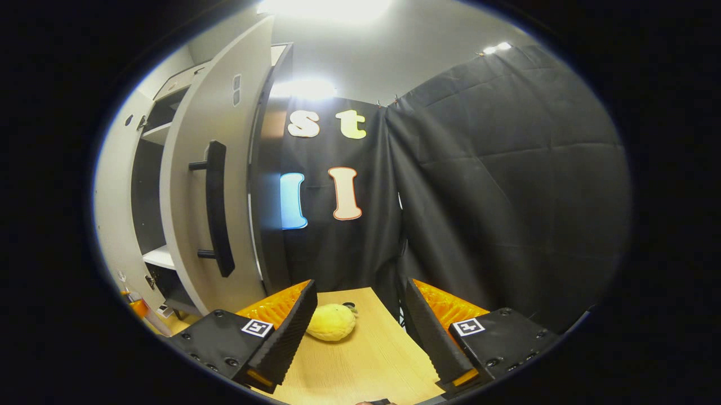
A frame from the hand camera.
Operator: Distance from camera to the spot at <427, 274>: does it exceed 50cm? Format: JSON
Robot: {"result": true}
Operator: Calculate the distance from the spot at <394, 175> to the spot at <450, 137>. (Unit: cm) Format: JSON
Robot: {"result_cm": 43.1}
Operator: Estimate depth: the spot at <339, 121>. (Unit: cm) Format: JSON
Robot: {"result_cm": 97.9}
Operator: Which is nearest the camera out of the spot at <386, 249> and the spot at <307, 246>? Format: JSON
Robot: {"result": "spot at <307, 246>"}
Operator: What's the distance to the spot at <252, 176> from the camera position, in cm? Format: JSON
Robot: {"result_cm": 29.9}
